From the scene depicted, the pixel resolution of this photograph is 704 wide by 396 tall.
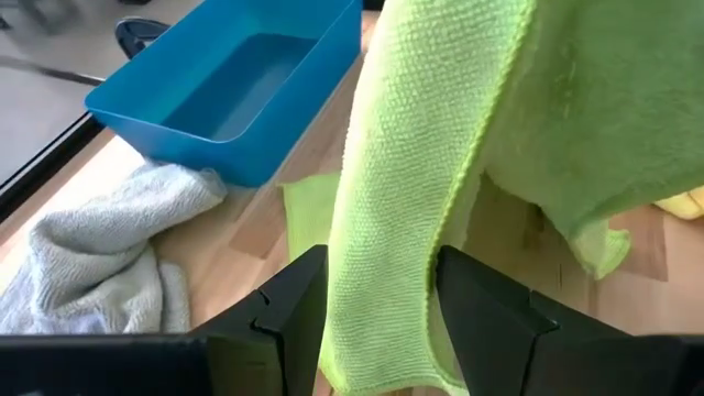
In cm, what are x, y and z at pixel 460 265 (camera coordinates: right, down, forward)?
(2.7, 1.6, 9.0)

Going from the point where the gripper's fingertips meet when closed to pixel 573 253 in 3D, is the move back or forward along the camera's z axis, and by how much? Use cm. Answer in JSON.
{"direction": "forward", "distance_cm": 12.9}

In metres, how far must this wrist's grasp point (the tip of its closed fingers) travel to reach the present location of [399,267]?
0.006

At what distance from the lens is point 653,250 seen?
0.236m

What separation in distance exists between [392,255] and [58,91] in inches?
113.07

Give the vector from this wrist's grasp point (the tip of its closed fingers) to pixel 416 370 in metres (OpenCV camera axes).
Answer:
(0.011, 0.039, 0.012)

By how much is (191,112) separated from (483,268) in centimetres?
39.4

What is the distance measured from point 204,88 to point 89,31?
10.061ft

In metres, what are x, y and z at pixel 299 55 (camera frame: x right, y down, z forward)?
(-0.068, -0.182, 0.443)

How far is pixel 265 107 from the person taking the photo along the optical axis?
278 mm

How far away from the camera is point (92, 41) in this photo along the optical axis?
99.34 inches

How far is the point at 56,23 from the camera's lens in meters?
2.784

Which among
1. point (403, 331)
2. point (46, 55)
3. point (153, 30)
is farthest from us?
point (46, 55)

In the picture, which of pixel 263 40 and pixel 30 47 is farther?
pixel 30 47

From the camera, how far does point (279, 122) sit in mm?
306

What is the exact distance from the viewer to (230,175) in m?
0.310

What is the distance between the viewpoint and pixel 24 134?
77.58 inches

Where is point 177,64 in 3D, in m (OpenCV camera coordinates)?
(-0.198, -0.153, 0.396)

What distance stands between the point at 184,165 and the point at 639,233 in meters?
0.370

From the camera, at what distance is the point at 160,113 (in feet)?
1.263

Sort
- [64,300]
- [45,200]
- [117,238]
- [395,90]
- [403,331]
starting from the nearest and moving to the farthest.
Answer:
[395,90] < [403,331] < [64,300] < [117,238] < [45,200]

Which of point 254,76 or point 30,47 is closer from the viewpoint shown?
point 254,76

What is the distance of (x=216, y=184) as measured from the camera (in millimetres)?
286

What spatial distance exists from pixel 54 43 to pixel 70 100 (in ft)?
2.878

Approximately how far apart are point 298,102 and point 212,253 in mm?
152

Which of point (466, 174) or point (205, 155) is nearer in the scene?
point (466, 174)

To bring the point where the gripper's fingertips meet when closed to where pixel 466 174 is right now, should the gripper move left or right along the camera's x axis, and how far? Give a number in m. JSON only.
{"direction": "right", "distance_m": 0.019}
